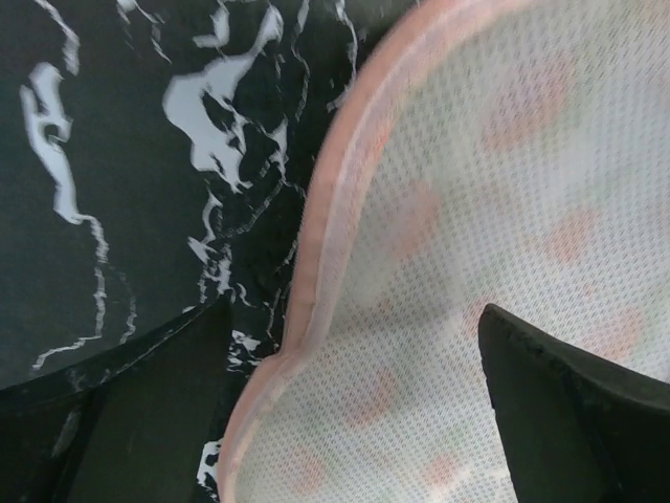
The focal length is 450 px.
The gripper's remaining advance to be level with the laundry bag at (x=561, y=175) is 4.3 centimeters.
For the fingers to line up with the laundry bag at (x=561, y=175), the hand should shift 7.3 centimeters right.
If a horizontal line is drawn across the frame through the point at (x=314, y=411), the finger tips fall above it.
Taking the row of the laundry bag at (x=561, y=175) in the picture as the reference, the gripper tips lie below it.
